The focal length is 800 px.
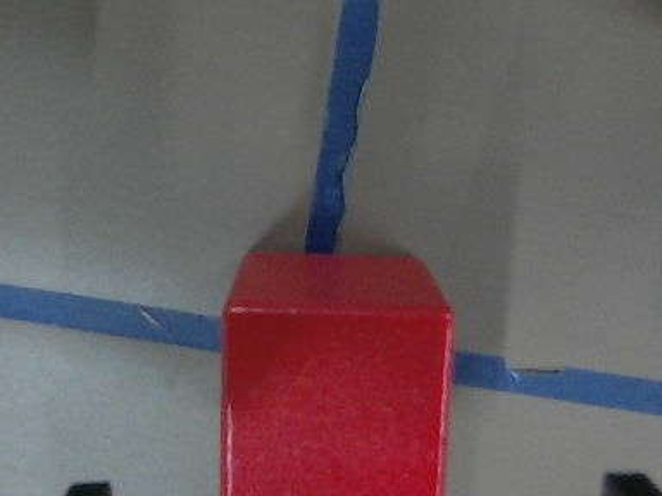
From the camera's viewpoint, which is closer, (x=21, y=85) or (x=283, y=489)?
(x=283, y=489)

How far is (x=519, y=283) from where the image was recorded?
0.220m

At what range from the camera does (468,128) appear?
210mm

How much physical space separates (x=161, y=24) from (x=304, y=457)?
113mm

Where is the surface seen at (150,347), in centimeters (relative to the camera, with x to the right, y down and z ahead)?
(-5.0, 2.8, 22.3)

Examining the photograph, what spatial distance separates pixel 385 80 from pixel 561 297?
0.076 metres

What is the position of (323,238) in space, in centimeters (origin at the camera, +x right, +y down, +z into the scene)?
(-0.2, -0.3, 21.7)

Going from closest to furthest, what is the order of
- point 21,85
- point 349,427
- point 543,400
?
point 349,427 < point 21,85 < point 543,400

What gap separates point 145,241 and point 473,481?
11.5 centimetres

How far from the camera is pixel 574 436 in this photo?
230mm

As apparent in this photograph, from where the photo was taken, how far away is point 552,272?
0.219 m

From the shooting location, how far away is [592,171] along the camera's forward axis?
0.213 m

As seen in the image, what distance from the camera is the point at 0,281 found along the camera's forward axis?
218 millimetres

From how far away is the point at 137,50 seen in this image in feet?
0.668

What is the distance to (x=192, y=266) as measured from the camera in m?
0.218

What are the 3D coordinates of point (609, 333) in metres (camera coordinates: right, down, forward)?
(0.076, 0.023, 0.223)

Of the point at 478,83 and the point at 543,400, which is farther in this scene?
the point at 543,400

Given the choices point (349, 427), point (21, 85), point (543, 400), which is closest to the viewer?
point (349, 427)

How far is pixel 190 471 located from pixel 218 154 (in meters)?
0.092

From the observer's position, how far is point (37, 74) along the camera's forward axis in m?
0.205

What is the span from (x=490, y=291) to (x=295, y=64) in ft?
0.264

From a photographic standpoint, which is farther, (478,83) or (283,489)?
(478,83)

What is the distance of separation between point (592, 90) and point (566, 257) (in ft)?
0.146
